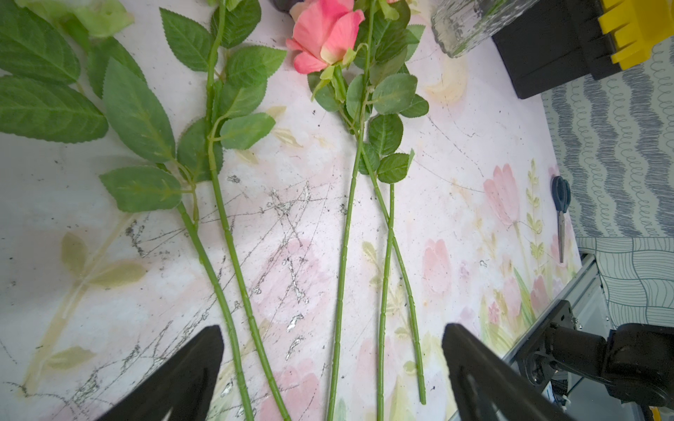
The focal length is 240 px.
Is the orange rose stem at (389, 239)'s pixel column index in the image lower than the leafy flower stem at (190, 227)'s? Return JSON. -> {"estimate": "no"}
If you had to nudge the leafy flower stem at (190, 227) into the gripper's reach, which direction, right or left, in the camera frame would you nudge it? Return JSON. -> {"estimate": "right"}
